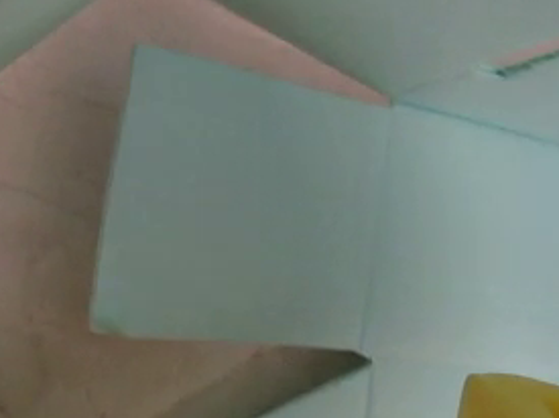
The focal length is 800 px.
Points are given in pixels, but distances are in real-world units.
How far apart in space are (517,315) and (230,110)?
0.205 ft

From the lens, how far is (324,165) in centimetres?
12.4

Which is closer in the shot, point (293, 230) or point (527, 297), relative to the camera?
point (293, 230)

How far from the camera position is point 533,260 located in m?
0.143

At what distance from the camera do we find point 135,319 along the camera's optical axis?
111mm

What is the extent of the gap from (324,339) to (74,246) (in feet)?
0.136

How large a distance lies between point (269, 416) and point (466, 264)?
0.136 ft

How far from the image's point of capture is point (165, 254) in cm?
11.3

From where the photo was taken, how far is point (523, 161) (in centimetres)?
14.1

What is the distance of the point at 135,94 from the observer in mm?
109

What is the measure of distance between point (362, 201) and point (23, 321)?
5.4cm

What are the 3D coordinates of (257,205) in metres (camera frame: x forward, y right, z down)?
(0.119, -0.003, -0.001)

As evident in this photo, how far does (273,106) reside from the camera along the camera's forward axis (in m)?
0.120

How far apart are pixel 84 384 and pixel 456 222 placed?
0.214 ft

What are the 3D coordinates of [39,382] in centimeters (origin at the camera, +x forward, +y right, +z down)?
(10.4, -3.1, 2.3)

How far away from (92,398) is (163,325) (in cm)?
1.4

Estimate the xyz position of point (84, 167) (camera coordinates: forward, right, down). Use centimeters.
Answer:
(10.7, -2.7, -0.6)

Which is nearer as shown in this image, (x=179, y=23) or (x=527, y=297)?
(x=179, y=23)

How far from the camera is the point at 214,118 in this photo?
115mm

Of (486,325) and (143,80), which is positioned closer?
(143,80)

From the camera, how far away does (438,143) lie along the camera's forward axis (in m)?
0.133
